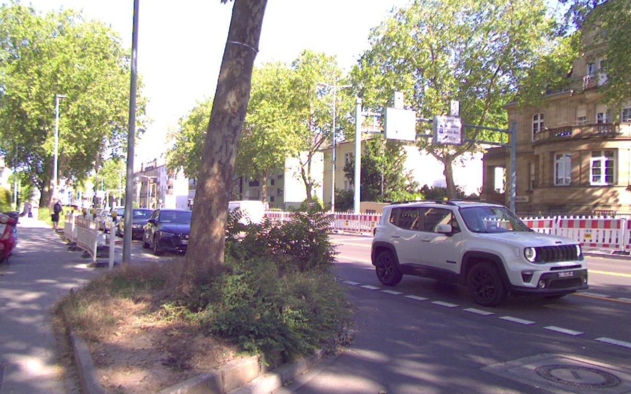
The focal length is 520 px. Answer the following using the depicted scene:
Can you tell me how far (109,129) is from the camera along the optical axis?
48.9 metres

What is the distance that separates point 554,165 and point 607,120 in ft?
14.1

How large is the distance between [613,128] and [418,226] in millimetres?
37005

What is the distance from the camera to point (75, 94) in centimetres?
4465

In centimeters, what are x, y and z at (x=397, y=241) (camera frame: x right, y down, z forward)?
(163, 86, 1075)

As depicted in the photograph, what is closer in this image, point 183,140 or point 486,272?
point 486,272

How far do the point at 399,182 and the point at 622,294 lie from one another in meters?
44.9

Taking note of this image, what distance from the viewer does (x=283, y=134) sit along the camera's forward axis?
52.9 m

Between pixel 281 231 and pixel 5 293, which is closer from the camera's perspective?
pixel 5 293

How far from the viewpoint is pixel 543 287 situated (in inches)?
330

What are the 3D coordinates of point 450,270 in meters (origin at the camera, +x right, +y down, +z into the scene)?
(2.35, 1.24, 9.49)

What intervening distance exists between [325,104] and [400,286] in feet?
151

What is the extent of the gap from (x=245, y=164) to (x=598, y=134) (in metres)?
48.2

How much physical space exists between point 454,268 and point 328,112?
47212mm

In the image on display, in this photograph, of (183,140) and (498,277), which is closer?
(498,277)

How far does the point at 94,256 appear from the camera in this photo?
13.9 m

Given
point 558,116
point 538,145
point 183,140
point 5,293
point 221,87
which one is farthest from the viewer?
point 183,140

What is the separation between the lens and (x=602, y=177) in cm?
3748

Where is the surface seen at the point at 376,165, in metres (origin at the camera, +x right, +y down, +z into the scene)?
(6.11, -3.10, 54.11)

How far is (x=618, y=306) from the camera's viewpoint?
8.61 meters

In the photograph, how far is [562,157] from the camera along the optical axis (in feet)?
129

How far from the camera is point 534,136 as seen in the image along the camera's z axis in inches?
1827

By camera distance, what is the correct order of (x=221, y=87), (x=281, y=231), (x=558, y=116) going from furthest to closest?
(x=558, y=116)
(x=281, y=231)
(x=221, y=87)
